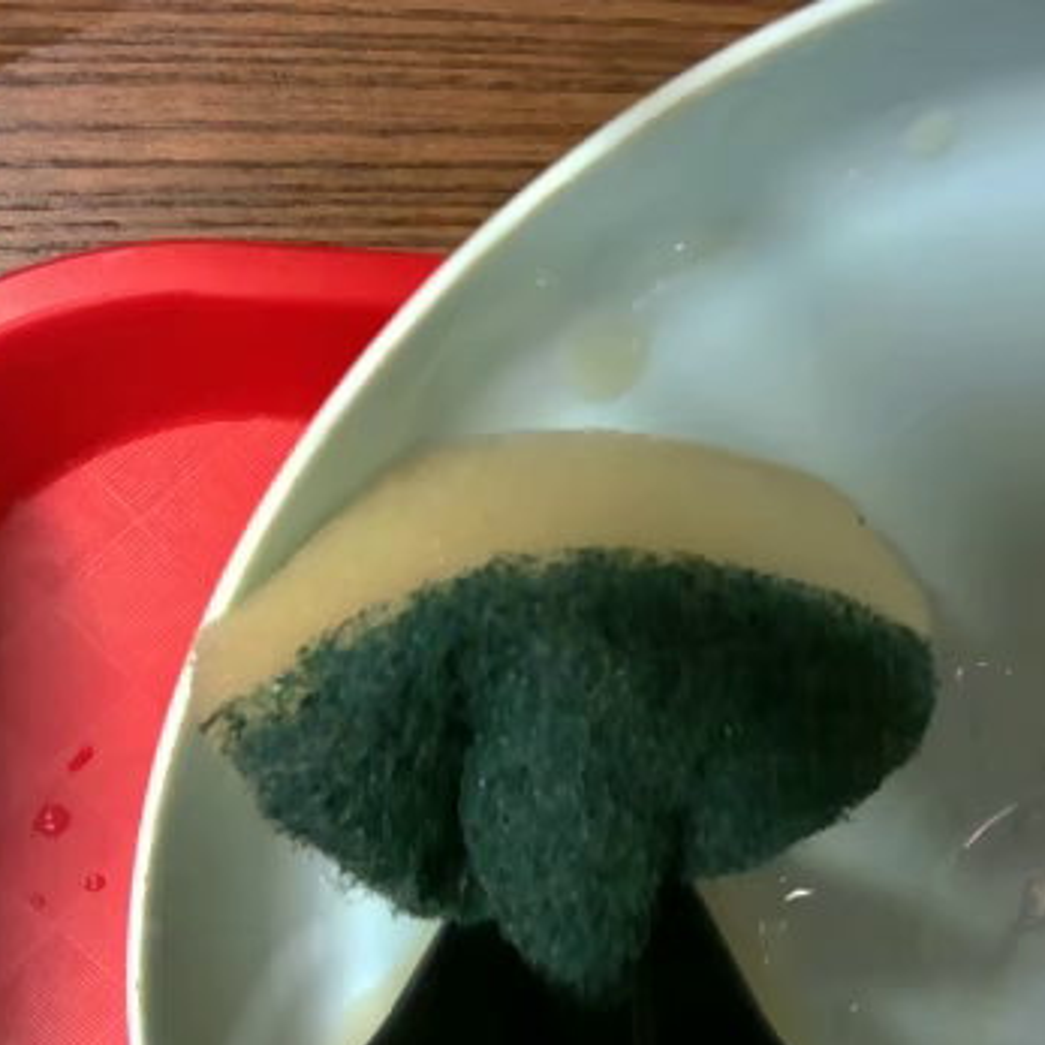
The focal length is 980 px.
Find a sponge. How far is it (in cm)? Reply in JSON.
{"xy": [567, 682], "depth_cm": 7.1}
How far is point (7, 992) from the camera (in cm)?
10.5
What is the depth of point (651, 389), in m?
0.089
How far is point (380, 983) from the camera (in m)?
0.101
